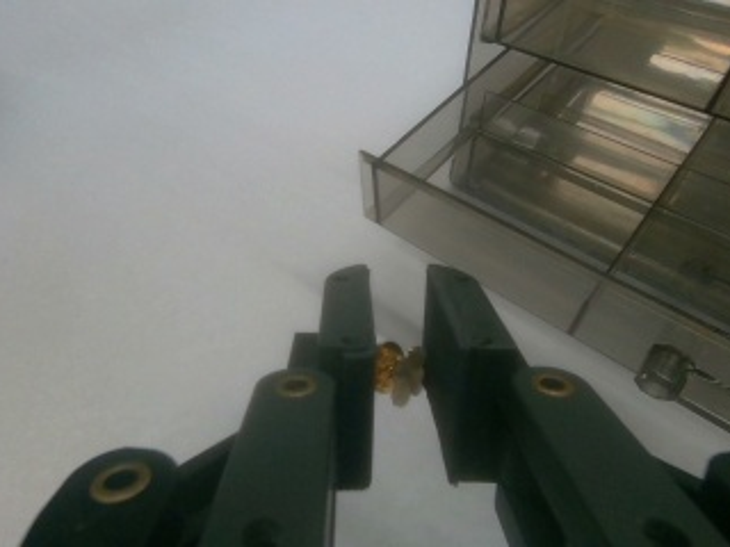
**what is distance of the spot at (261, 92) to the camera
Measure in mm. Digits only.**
292

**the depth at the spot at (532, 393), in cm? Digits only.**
6.8

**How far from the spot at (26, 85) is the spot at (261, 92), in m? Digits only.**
0.153

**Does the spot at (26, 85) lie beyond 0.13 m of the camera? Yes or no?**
Yes

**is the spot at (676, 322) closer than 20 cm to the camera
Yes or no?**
Yes

